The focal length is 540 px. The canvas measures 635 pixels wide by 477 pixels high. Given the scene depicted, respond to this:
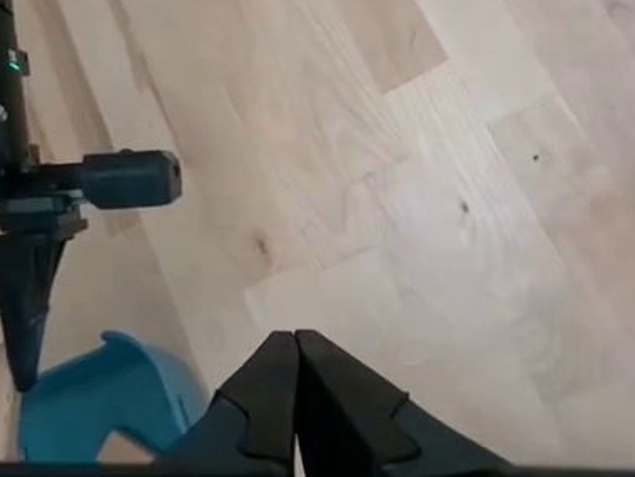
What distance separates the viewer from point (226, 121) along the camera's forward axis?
1.250 ft

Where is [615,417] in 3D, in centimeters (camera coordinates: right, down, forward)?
(16.4, 10.0, 32.1)

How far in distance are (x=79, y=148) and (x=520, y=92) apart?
308 mm

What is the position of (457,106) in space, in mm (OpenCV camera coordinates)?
(87, -84, 362)

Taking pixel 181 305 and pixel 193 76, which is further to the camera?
pixel 193 76

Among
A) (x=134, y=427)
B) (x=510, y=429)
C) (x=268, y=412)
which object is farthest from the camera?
(x=134, y=427)

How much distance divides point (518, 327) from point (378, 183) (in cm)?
12.1

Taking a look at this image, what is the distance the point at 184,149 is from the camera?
382 millimetres

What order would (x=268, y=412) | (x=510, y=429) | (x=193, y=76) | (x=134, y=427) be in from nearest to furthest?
(x=268, y=412) < (x=510, y=429) < (x=134, y=427) < (x=193, y=76)

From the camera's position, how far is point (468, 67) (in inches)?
14.39

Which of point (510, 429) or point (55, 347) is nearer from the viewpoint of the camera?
point (510, 429)

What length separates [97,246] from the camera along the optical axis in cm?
37.8

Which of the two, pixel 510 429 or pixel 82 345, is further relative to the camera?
pixel 82 345

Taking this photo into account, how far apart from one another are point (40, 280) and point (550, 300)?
28.0 cm

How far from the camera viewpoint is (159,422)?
1.139ft

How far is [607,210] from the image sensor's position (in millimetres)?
341

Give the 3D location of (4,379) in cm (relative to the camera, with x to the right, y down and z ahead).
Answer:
(-13.4, 6.0, 21.3)

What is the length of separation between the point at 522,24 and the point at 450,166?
102 mm

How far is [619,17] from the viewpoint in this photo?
359mm

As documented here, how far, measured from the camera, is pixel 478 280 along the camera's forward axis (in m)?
0.34

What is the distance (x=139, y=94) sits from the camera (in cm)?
39.4

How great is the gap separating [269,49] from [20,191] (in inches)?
9.25

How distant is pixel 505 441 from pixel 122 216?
0.945ft
